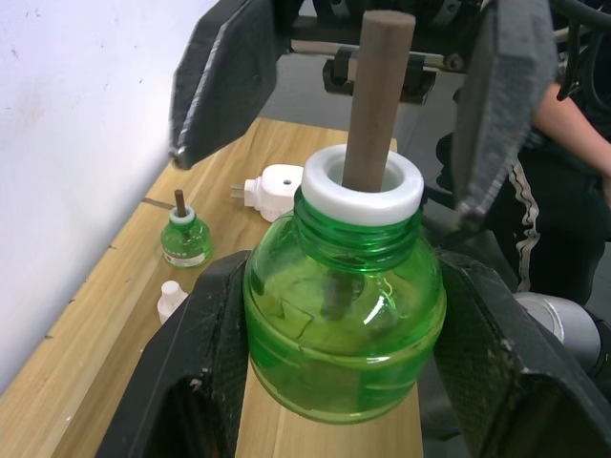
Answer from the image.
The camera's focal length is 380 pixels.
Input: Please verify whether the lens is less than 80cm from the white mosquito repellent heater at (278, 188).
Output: Yep
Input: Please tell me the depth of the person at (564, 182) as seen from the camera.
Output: Depth: 87.4cm.
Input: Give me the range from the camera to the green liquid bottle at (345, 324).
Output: It's about 6.8cm away.
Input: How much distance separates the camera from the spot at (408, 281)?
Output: The depth is 7.1cm.
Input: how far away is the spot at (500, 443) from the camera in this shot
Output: The depth is 6.3cm.
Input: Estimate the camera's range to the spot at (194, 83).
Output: Approximately 7.1cm.
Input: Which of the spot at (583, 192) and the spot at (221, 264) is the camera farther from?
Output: The spot at (583, 192) is the more distant one.
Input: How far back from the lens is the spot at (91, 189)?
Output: Estimated at 32.7cm.
